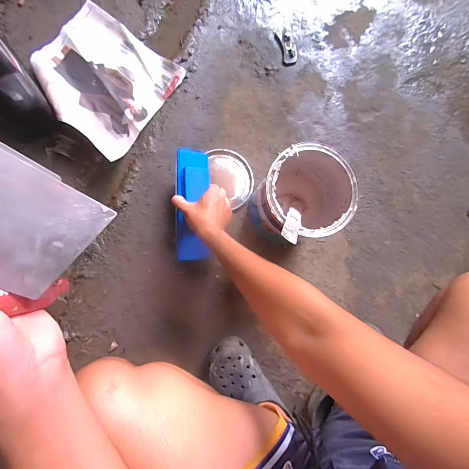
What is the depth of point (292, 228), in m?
0.430
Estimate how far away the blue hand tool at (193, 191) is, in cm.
53.8
